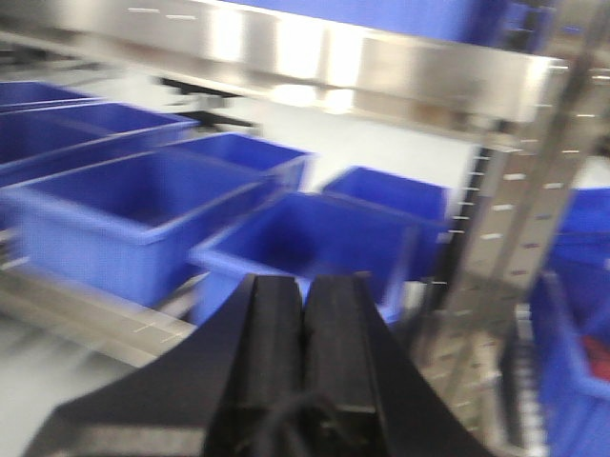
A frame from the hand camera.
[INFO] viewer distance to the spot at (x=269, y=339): 9.7 centimeters
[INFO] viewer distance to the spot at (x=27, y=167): 110.7 centimeters
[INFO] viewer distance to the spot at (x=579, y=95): 59.5 centimeters
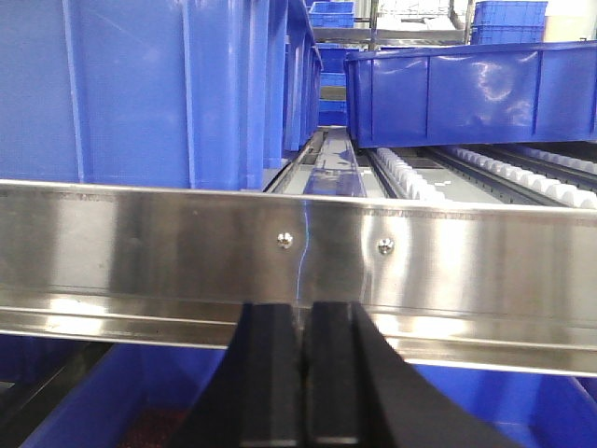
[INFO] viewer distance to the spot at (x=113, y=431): 77.0 centimeters
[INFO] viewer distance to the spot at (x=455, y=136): 85.2 centimeters
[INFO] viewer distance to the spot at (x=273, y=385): 7.8 centimeters
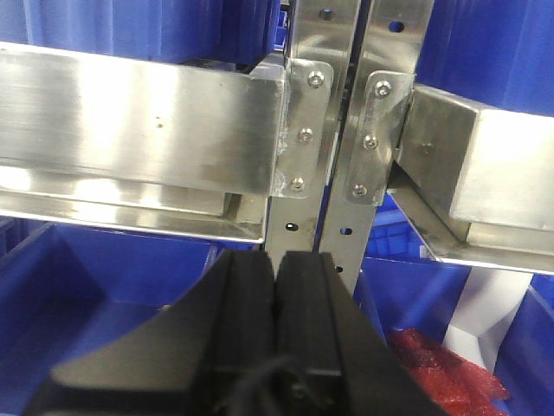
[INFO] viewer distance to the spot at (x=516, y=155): 23.4 centimeters
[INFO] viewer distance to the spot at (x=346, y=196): 39.3 centimeters
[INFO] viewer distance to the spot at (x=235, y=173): 24.7 centimeters
